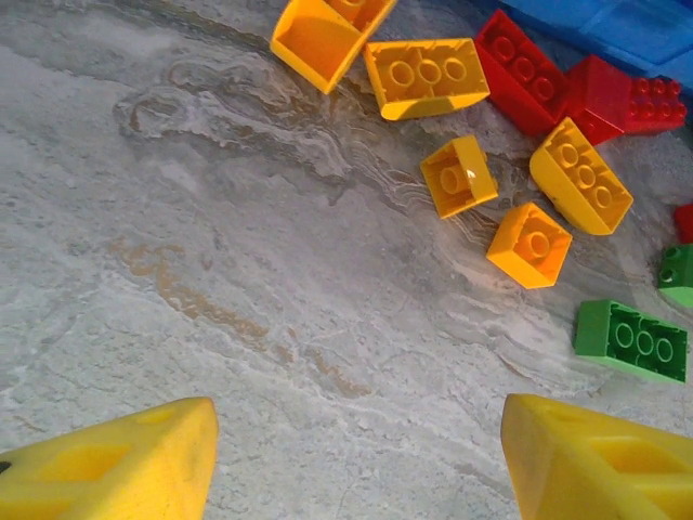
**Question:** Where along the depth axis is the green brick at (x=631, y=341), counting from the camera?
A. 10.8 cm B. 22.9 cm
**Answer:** B.

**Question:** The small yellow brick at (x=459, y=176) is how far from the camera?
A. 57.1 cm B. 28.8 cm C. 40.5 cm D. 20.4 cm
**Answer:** D.

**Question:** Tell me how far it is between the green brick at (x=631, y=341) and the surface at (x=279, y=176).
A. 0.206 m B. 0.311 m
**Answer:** A.

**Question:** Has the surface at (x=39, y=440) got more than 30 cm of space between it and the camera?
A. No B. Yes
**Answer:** A.

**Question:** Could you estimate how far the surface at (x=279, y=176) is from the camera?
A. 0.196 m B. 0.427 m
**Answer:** A.

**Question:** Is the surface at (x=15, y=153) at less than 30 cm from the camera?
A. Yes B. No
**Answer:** A.

